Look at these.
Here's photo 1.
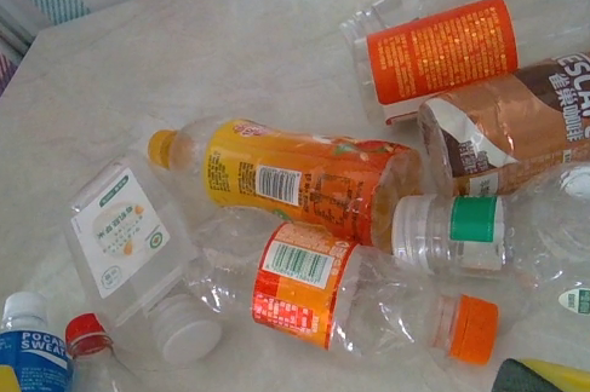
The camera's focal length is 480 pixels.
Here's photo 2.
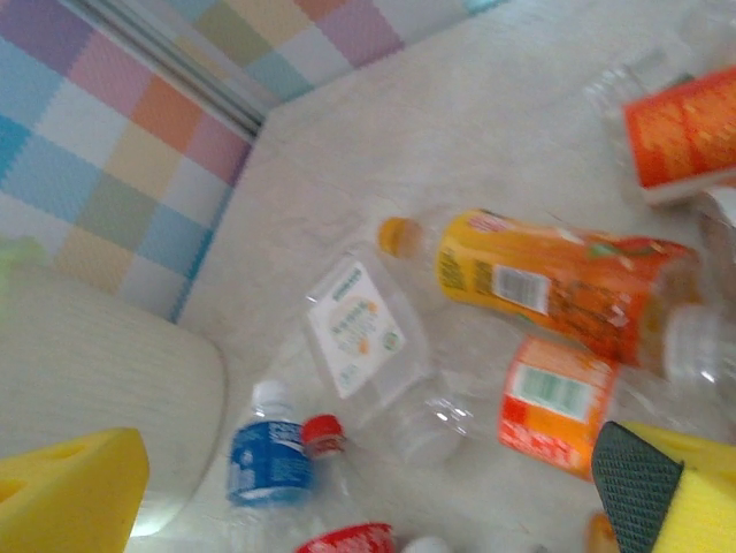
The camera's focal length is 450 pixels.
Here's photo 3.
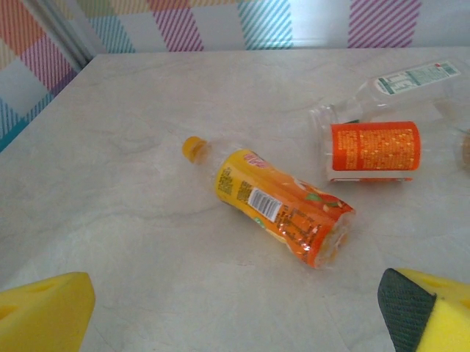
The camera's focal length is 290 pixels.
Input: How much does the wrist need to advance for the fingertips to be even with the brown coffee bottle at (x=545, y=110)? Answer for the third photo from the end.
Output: 148mm
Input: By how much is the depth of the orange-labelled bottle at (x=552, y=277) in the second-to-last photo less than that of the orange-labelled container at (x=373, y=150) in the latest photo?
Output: 37mm
